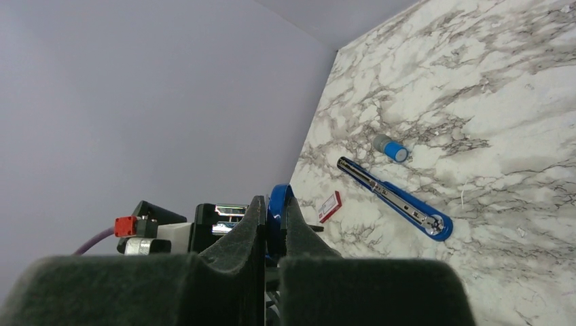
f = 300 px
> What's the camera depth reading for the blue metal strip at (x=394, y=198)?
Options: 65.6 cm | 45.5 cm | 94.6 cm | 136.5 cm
45.5 cm
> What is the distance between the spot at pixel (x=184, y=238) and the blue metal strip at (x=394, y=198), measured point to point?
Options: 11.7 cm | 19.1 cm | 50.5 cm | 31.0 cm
31.0 cm
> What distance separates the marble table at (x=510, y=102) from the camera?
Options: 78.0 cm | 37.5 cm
37.5 cm
